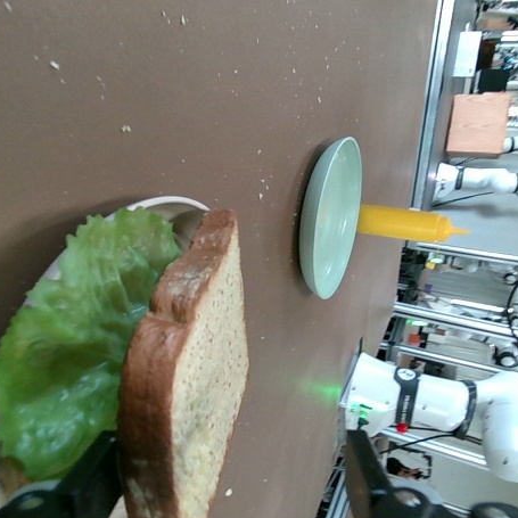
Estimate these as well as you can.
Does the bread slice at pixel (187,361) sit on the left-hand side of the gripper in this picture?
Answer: yes
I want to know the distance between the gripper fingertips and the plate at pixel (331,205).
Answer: roughly 17.3in
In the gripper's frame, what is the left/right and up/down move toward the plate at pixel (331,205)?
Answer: 3.8in right, then 4.7in up
